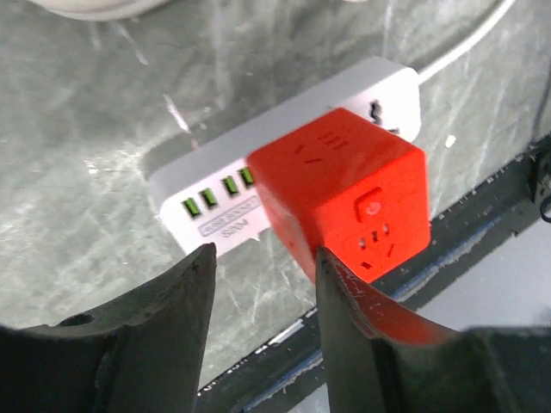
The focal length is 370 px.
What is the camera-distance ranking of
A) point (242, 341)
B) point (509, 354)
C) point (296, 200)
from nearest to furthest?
1. point (509, 354)
2. point (296, 200)
3. point (242, 341)

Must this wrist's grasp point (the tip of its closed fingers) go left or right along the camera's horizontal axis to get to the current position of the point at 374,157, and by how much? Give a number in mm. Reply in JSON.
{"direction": "right", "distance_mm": 45}

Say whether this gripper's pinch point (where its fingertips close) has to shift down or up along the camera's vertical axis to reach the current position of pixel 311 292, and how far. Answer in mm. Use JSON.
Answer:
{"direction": "down", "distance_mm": 53}

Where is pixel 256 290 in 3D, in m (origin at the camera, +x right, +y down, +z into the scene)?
(-0.014, 0.063, 0.279)

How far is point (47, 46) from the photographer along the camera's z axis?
0.495 feet

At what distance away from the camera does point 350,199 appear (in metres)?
0.143

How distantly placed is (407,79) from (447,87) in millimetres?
79

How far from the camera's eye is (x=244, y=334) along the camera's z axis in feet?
0.980

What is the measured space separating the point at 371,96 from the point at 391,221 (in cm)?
7.8

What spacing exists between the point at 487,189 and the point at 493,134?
0.061m

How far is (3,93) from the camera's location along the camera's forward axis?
0.497 feet

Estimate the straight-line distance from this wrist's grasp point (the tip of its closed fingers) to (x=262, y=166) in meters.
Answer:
0.043

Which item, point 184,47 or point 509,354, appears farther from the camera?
point 184,47

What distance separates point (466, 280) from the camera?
1.397 feet

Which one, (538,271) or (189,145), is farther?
(538,271)

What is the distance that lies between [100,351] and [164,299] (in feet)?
0.112

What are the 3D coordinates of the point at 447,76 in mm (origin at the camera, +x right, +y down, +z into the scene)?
(121, -91, 258)

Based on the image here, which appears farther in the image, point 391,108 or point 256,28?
point 391,108

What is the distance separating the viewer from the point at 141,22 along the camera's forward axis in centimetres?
16.1

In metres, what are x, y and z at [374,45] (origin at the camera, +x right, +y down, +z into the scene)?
(0.059, -0.096, 0.219)

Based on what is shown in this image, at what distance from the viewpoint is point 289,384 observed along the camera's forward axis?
0.358 m

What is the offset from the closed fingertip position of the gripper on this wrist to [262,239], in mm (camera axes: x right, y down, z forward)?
(-5, 4, 107)

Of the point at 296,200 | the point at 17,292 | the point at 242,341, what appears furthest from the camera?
the point at 242,341

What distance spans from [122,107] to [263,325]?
203mm

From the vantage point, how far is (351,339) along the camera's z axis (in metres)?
0.074

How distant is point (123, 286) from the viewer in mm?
224

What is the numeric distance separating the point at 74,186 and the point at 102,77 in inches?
2.17
